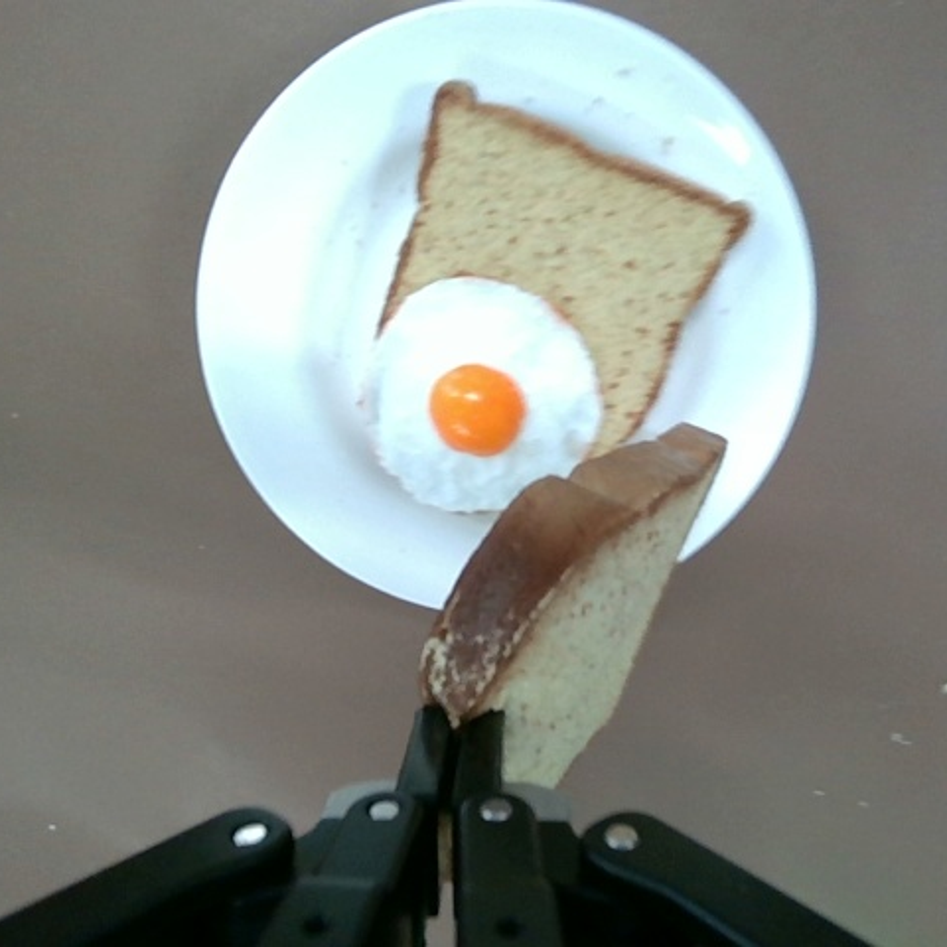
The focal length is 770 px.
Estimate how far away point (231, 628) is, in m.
0.353
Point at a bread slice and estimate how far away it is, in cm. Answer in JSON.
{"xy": [612, 237], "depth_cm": 26.7}
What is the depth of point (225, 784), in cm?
38.3
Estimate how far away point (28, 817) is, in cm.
38.7
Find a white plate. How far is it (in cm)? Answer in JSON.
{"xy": [314, 208], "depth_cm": 27.4}
